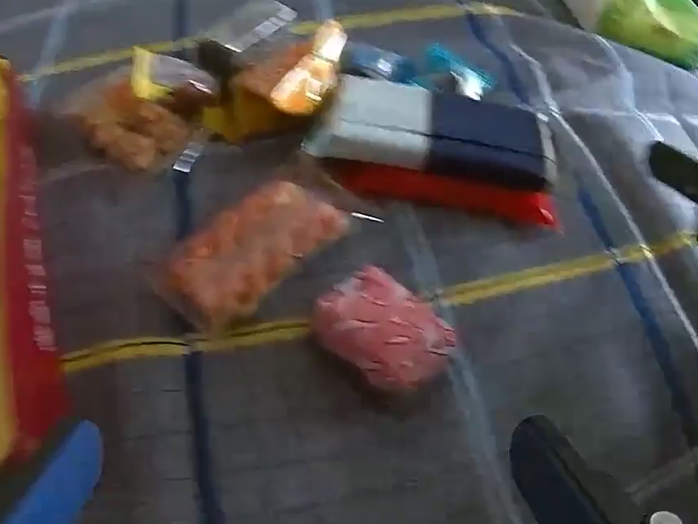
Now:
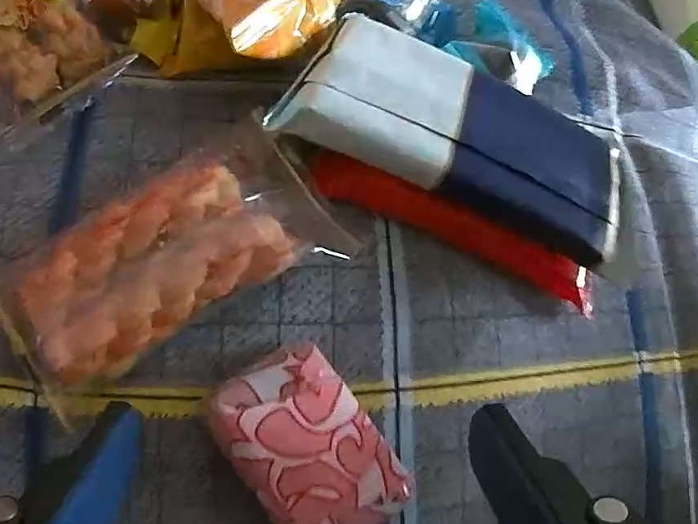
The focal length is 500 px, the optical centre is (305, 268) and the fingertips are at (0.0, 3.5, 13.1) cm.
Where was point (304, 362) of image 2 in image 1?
[367, 272]
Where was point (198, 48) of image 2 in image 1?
[249, 118]
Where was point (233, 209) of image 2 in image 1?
[300, 202]
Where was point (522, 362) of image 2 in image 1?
[520, 268]
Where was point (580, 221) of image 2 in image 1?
[526, 162]
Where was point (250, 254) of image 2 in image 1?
[318, 224]
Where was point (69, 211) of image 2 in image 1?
[186, 232]
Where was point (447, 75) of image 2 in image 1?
[413, 98]
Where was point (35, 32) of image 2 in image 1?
[132, 124]
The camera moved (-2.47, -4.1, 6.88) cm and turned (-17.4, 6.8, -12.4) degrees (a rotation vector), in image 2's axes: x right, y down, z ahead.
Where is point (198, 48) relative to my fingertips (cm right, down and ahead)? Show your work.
In image 1: (249, 118)
Lens distortion: too large to triangulate
Depth ~ 15.4 cm
Right of the camera ~ -3.6 cm
Down from the camera ~ -7.4 cm
Offset = (right, down, depth) - fingertips = (-3.6, -7.4, 15.4) - (0.0, 3.5, 13.1) = (-3.6, -10.9, 2.3) cm
Between the fingers? no
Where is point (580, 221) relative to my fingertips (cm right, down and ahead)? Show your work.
In image 1: (526, 162)
Lens distortion: too large to triangulate
Depth ~ 14.5 cm
Right of the camera ~ 9.0 cm
Down from the camera ~ -1.5 cm
Offset = (right, down, depth) - fingertips = (9.0, -1.5, 14.5) - (0.0, 3.5, 13.1) = (9.0, -5.0, 1.4) cm
Between the fingers? no
